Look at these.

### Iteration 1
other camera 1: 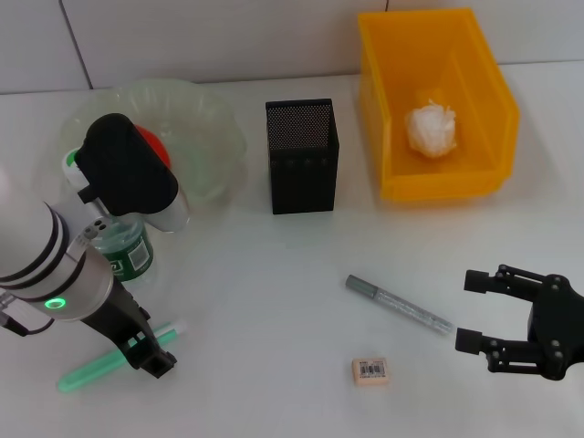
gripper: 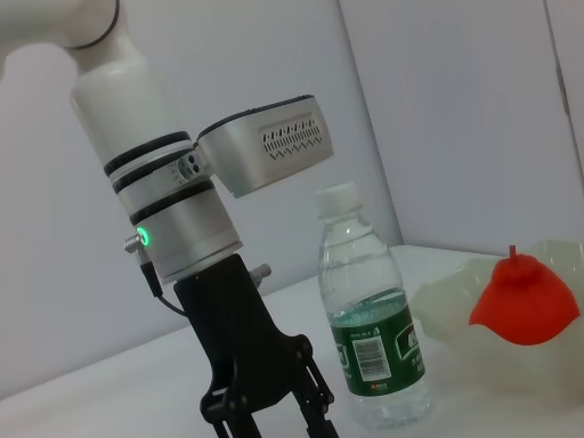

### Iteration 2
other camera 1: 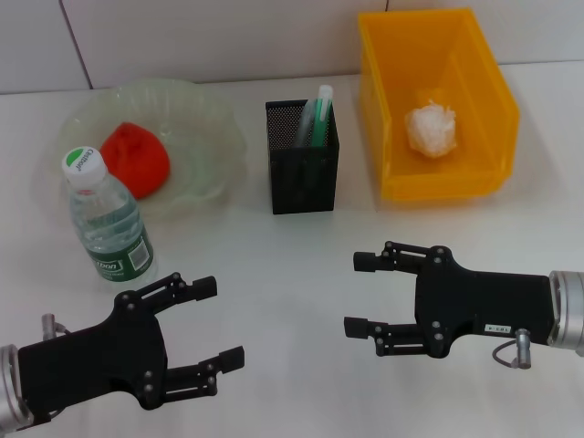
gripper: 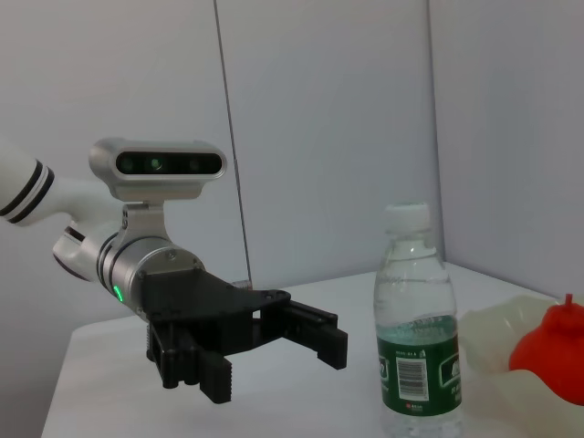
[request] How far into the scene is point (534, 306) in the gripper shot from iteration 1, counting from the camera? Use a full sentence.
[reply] From the look of it, point (534, 306) in the gripper shot from iteration 1 is 527 millimeters from the camera.
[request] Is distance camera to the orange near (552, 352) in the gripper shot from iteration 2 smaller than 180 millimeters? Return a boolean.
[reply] false
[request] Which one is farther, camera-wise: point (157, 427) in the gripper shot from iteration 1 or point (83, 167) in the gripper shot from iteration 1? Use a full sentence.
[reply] From the camera's viewpoint, the farther of point (157, 427) in the gripper shot from iteration 1 and point (83, 167) in the gripper shot from iteration 1 is point (83, 167) in the gripper shot from iteration 1.
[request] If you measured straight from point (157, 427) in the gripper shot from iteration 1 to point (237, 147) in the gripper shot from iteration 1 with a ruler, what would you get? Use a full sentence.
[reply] The segment joining point (157, 427) in the gripper shot from iteration 1 and point (237, 147) in the gripper shot from iteration 1 has a length of 333 millimeters.
